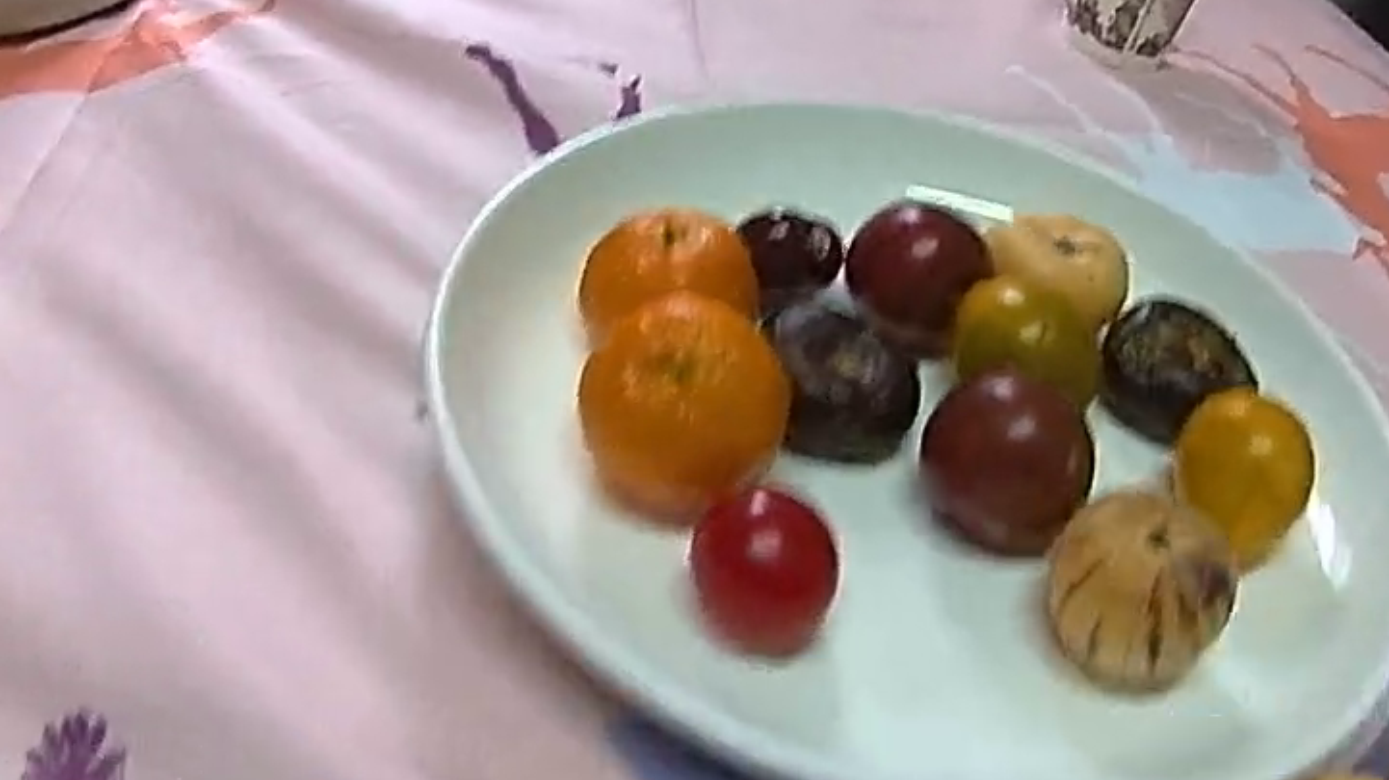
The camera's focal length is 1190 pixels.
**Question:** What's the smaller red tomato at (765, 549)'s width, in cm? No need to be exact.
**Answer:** It measures about 3 centimeters.

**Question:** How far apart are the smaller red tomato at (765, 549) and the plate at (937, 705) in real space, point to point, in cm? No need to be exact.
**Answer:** It comes to 5 centimeters.

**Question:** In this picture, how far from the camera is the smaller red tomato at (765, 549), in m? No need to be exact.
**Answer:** 0.23 meters.

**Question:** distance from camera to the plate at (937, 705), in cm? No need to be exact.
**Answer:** The camera is 24 centimeters from the plate at (937, 705).

